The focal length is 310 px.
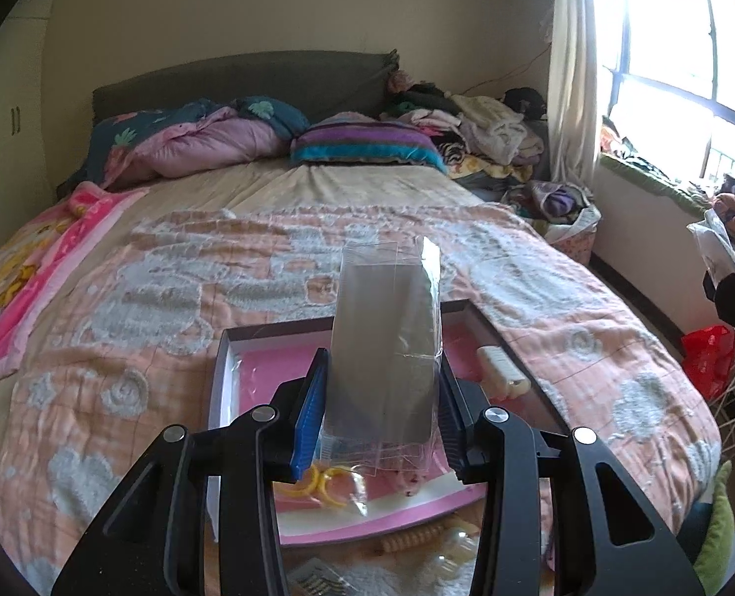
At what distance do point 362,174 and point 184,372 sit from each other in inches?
34.10

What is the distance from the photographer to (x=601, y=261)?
1427mm

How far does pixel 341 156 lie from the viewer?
3.450 ft

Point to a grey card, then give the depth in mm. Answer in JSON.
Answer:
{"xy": [385, 350], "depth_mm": 109}

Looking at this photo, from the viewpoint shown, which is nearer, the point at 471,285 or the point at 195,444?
the point at 195,444

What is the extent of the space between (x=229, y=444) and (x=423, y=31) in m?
2.477

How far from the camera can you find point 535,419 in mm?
257

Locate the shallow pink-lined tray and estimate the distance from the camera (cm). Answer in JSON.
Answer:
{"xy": [230, 365], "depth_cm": 30.0}

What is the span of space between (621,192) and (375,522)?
1.882 meters

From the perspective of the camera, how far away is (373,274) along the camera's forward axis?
4.73 inches

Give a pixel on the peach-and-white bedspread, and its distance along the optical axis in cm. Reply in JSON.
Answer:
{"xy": [131, 291], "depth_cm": 39.5}

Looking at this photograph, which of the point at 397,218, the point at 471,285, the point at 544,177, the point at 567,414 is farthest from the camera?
the point at 544,177

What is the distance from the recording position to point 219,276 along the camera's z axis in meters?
0.443

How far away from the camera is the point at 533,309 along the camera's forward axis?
1.379 feet

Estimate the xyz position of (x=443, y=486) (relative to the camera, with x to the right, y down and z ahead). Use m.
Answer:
(0.062, 0.159, 0.214)

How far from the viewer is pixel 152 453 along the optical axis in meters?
0.056

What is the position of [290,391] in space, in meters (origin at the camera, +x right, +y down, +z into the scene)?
(-0.024, 0.030, 0.091)

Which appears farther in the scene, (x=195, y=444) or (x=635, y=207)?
(x=635, y=207)

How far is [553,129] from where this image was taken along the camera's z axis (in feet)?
4.452

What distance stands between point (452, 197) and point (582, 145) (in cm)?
121.4
